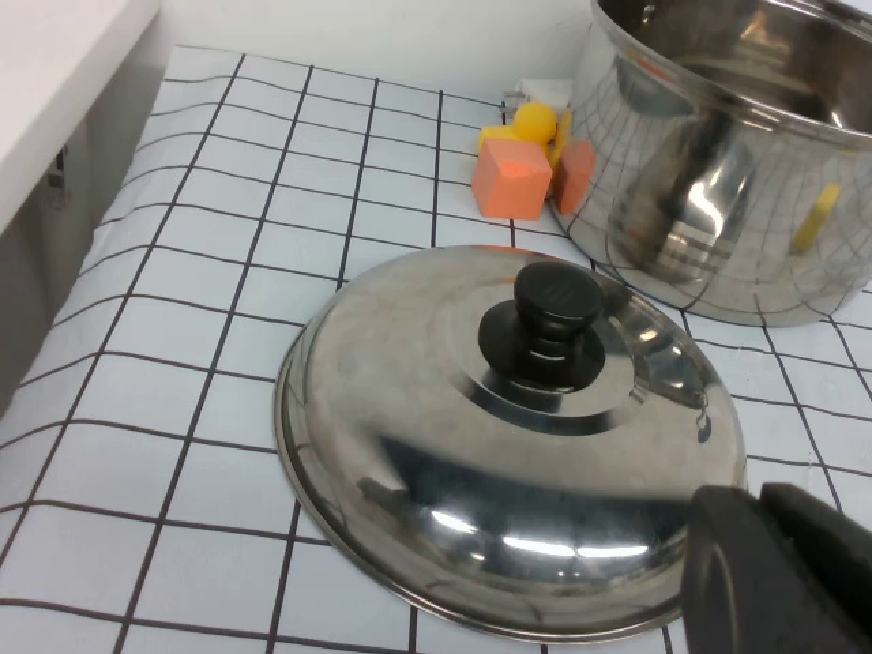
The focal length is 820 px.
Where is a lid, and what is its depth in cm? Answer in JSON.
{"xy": [500, 429], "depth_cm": 31.4}
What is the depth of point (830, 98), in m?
0.556
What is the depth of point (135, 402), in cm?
35.2
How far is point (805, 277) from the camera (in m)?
0.444
